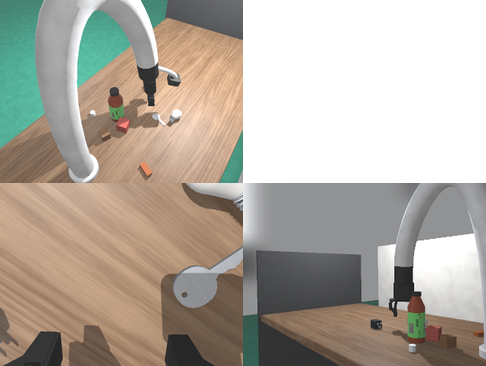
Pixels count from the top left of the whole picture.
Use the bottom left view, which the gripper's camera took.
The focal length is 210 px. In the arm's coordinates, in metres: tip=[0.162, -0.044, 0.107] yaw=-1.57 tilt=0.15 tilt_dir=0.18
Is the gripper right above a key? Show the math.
Key: pixel (203, 280)
Spot straight below the gripper: (117, 307)
Offset right in the image ≈ 0.055 m
Offset up in the image ≈ 0.022 m
Image right, in the arm's axes = (cos(yaw), sin(yaw)) = (cos(-1.57), sin(-1.57)) = (0.001, -1.000)
Image up, in the arm's axes = (-sin(yaw), cos(yaw)) = (1.000, 0.001)
Move = offset right · image right + offset up · image up = 0.055 · (0.001, -1.000) + 0.022 · (1.000, 0.001) = (0.022, -0.055) m
Target = tip + move = (0.162, -0.044) + (0.022, -0.055) = (0.184, -0.099) m
Distance to move = √(0.022² + (-0.055)²) = 0.059 m
Lined up (within 0.02 m)? 0.059 ≥ 0.02, so no
